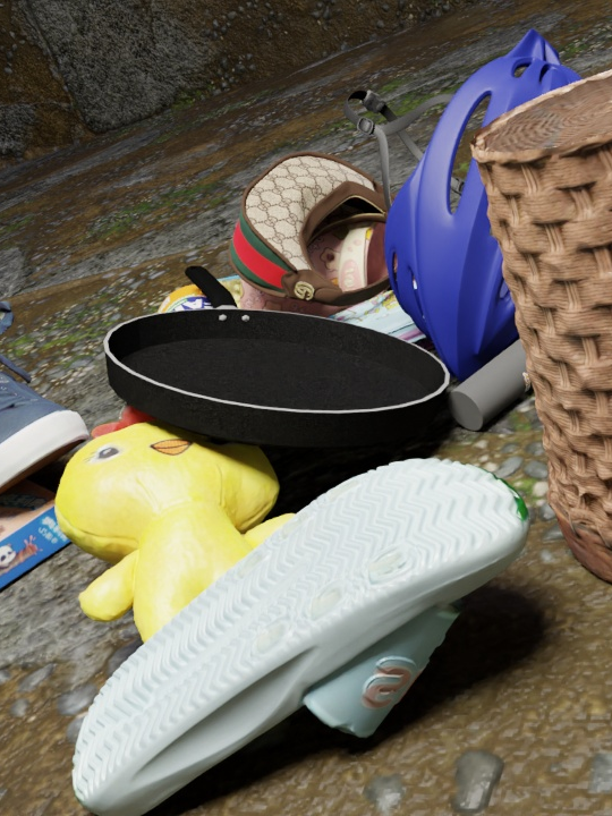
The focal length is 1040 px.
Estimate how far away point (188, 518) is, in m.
0.563
